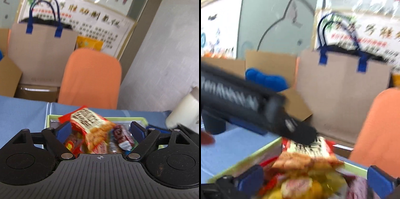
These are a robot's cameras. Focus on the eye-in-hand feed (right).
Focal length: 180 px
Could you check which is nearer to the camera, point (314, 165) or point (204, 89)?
point (204, 89)
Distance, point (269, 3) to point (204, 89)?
1.44 m
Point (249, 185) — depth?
0.10 m
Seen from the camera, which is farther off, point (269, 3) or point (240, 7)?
point (240, 7)
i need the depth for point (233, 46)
1.69 m
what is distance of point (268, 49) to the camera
1.39 m
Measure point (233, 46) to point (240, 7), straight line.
0.41 m
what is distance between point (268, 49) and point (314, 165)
1.30 m
